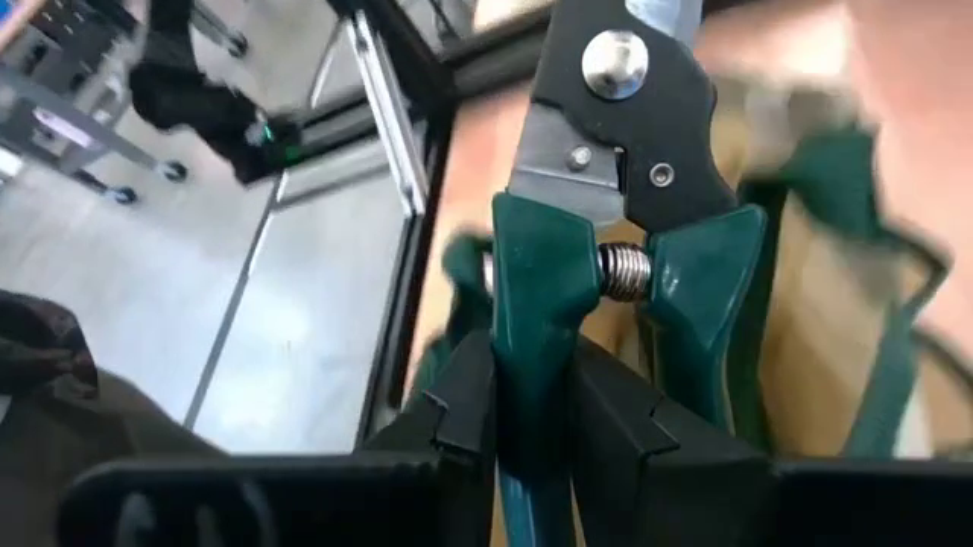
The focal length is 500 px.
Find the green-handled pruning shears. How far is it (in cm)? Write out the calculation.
Position in the image: (618, 91)
Endpoints: (494, 272), (748, 272)
Size in pixels = 748 - 494 = 254 px
Real size ~ 4.9 cm
Distance = focal length * real size / size in pixels = 500 * 4.9 / 254 = 9.6 cm
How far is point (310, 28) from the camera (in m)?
3.131
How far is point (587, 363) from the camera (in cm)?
8.7
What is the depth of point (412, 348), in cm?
33.8
